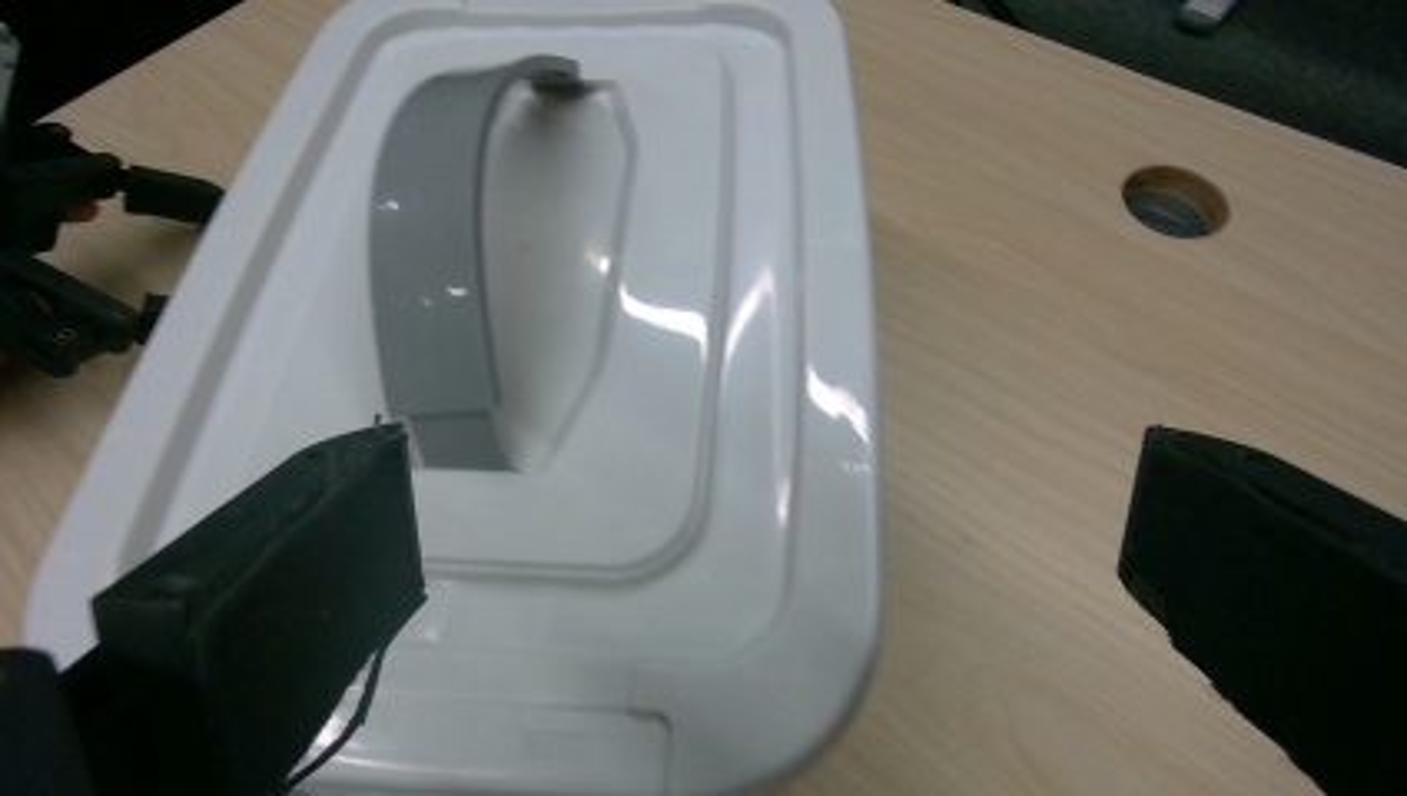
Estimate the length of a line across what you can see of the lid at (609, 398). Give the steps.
Real size ≈ 17.2 cm
Edge pixels: (121, 398), (874, 398)
Apparent size = 874 − 121 = 753 px
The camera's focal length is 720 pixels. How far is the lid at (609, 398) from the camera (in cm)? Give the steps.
Depth = focal length × real size / apparent size = 720 × 17.2 / 753 = 16.4 cm
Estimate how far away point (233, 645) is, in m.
0.057
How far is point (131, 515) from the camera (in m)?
0.153
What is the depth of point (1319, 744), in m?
0.065
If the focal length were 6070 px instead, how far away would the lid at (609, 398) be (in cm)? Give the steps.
Depth = focal length × real size / apparent size = 6070 × 17.2 / 753 = 138.7 cm
